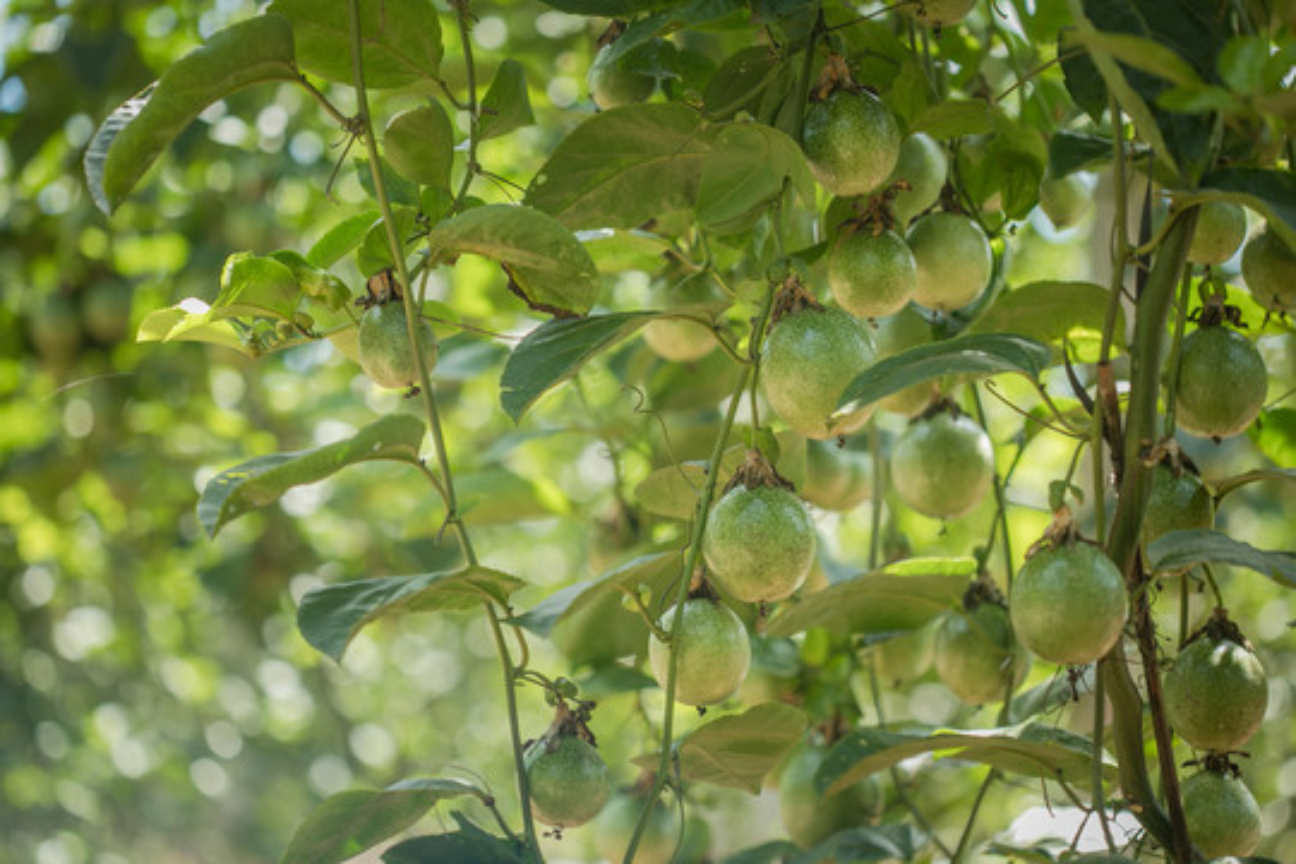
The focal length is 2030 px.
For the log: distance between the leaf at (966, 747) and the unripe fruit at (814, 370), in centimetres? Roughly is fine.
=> 20
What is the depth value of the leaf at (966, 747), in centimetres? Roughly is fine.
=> 99
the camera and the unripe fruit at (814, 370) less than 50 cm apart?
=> No
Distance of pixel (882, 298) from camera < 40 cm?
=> No
